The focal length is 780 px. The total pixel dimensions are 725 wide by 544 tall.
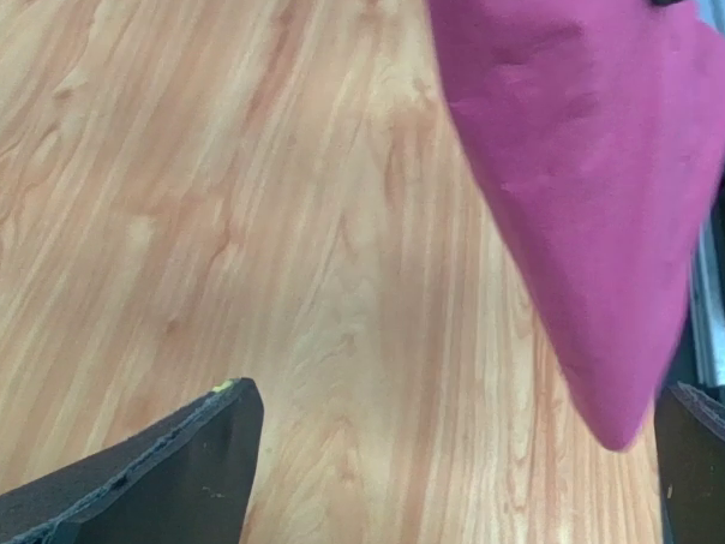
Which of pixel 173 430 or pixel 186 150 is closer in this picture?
pixel 173 430

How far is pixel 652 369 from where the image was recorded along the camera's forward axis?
0.177 meters

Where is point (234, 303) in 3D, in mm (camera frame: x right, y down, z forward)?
(-66, 17, 427)

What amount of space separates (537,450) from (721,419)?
0.938 feet

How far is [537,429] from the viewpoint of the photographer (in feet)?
1.305

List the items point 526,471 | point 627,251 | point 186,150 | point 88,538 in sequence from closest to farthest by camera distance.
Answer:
point 88,538
point 627,251
point 526,471
point 186,150

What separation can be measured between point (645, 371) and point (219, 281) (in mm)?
296

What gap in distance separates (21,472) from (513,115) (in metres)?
0.307

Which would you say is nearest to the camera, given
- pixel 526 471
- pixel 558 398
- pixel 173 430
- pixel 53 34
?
pixel 173 430

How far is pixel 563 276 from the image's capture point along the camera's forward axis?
0.161m

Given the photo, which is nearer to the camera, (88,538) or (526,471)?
(88,538)

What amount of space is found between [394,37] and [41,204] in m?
0.268

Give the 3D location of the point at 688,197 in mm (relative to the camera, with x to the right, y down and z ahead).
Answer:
(73, -17, 167)

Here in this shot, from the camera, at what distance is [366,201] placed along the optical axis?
0.479m

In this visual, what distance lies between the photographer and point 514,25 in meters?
0.135

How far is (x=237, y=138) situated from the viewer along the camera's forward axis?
0.499 m

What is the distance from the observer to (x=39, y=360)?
397mm

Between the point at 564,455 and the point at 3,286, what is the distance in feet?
0.985

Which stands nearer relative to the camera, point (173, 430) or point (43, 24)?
point (173, 430)

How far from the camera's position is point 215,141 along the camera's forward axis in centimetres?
49.5

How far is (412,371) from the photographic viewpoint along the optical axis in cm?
41.1

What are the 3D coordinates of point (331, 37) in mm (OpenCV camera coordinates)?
(-20, -165, 566)

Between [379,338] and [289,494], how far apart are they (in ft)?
0.322
